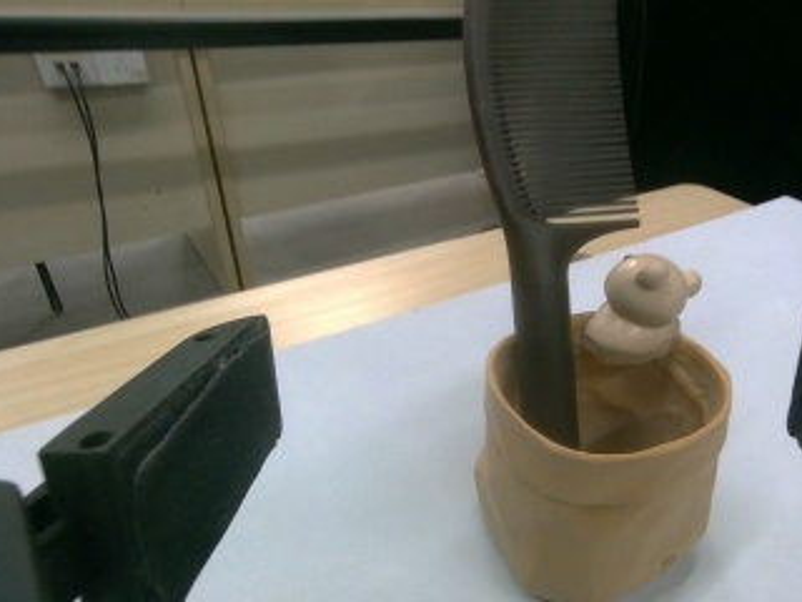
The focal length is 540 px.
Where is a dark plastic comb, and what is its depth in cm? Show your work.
Pixel: (540, 43)
Opposite edges: (501, 225), (636, 210)
Size in pixels = √((636 - 501)² + (225 - 210)²) = 136 px
Real size ≈ 4.5 cm
Depth = focal length · real size / size in pixels = 540 · 4.5 / 136 = 17.9 cm
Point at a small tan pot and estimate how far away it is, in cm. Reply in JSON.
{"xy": [595, 512], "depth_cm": 15.0}
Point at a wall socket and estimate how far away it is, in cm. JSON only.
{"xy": [109, 68], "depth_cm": 99.7}
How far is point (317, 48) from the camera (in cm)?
122.0
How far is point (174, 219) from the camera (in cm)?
121.9
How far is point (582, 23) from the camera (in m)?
0.171
